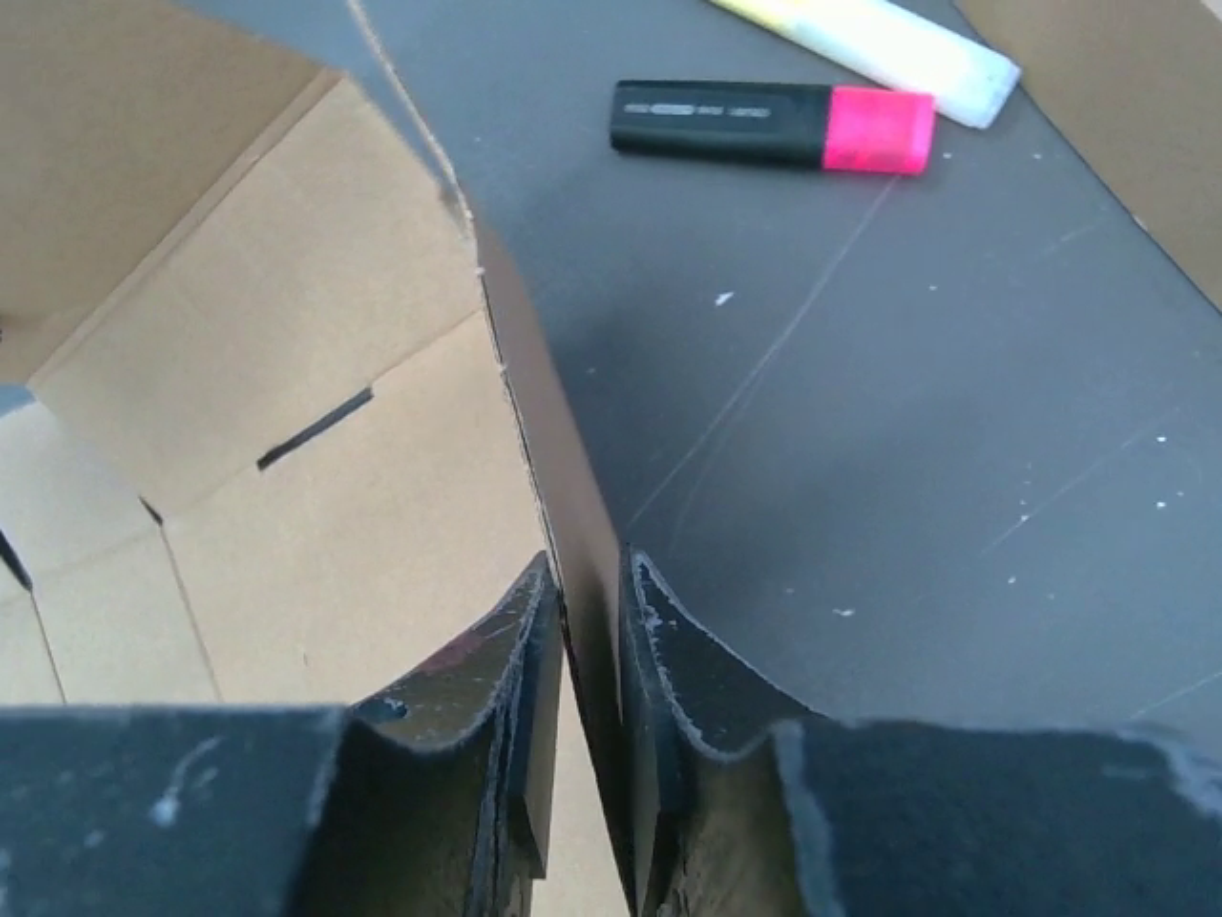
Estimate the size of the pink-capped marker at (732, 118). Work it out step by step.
Actual span ≈ 10.4 cm
Edge pixels: (613, 110), (933, 134)
Apparent span = √((933 − 613)² + (134 − 110)²) = 321 px
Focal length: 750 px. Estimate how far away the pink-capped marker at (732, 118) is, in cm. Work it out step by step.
Distance = focal length × actual span ÷ apparent span = 750 × 10.4 ÷ 321 = 24.3 cm
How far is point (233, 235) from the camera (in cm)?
19.0
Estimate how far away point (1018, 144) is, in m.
0.249
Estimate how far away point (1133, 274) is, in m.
0.243
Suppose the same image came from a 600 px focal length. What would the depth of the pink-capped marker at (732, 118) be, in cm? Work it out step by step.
Distance = focal length × actual span ÷ apparent span = 600 × 10.4 ÷ 321 = 19.4 cm
